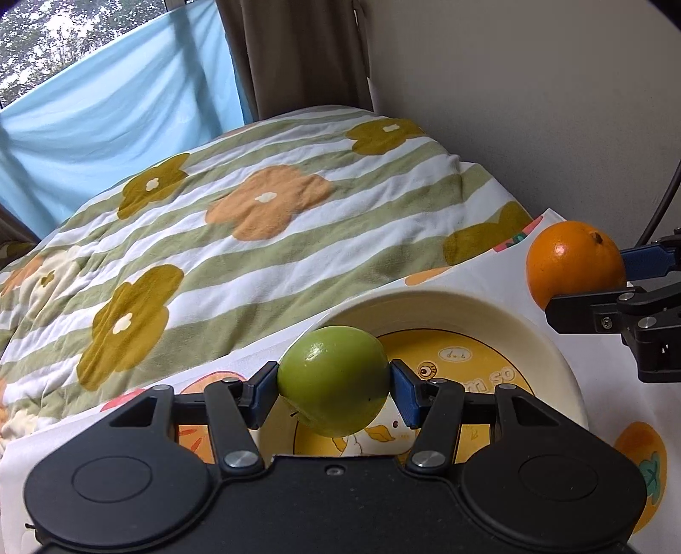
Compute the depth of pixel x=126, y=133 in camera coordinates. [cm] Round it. 99 centimeters
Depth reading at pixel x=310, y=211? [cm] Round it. 64 centimeters
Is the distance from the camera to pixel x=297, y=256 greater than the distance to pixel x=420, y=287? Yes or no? Yes
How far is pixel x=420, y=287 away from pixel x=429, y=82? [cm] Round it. 95 centimeters
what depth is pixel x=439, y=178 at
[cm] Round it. 62 centimeters
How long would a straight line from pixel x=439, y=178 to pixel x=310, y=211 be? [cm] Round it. 28 centimeters
